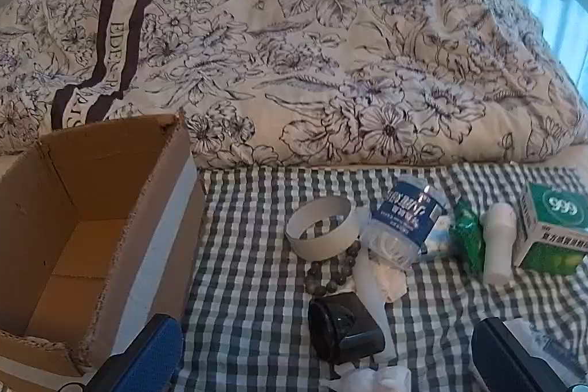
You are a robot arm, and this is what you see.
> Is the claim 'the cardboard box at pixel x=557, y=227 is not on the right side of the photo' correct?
No
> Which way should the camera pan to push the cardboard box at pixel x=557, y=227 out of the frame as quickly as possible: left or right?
Left
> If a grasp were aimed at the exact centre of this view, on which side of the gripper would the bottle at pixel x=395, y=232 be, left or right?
Right
